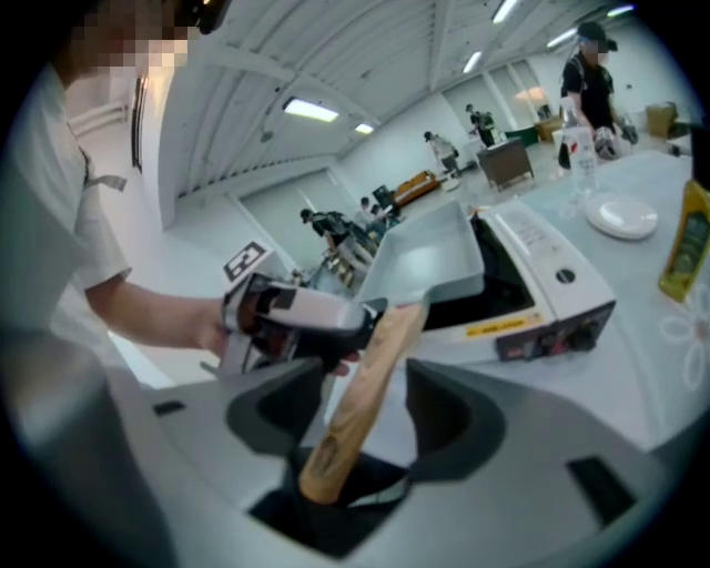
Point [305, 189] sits 396 centimeters from the camera.
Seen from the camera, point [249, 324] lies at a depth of 14 centimeters.
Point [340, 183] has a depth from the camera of 500 centimeters.
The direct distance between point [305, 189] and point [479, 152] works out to 401 centimeters.
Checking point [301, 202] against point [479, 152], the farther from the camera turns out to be point [301, 202].
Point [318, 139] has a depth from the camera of 321 centimeters.
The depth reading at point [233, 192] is 222 centimeters.
